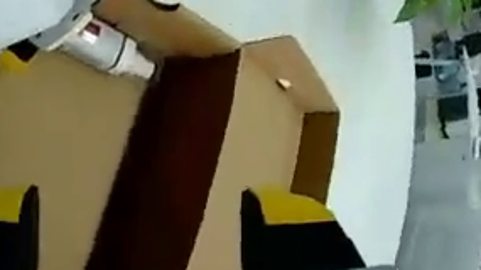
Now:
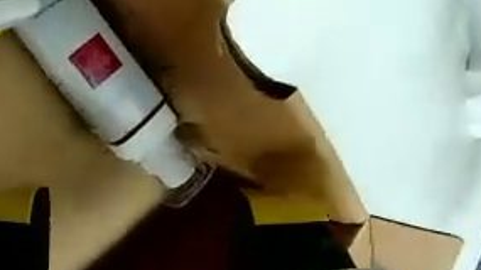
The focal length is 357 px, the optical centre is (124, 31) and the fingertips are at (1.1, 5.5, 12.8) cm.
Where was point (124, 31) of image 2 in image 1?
[95, 9]
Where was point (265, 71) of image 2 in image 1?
out of view
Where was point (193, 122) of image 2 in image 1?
[142, 40]
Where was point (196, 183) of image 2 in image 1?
[159, 67]
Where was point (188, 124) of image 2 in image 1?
[140, 42]
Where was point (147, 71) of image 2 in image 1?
[112, 25]
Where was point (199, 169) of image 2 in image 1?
[156, 62]
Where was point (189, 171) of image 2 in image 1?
[152, 65]
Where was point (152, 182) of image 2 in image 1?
[138, 78]
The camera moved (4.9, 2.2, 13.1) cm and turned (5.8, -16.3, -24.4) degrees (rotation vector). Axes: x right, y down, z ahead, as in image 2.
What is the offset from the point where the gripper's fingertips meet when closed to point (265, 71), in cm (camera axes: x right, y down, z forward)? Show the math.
Match in image 1: out of view, so can't triangulate
Estimated depth ≈ 19.0 cm
Right of the camera ≈ 8.0 cm
Down from the camera ≈ 2.3 cm
Offset = (right, down, depth) − fingertips = (8.0, 2.3, 19.0) − (1.1, 5.5, 12.8) = (6.9, -3.2, 6.2) cm
Would closing now pinch that exact spot? no
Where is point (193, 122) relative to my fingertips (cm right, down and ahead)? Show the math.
Match in image 1: (142, 40)
Lens distortion: too large to triangulate
Estimated depth ≈ 13.6 cm
Right of the camera ≈ 2.7 cm
Down from the camera ≈ 3.6 cm
Offset = (right, down, depth) − fingertips = (2.7, 3.6, 13.6) − (1.1, 5.5, 12.8) = (1.6, -1.9, 0.8) cm
Would closing now pinch that exact spot? no
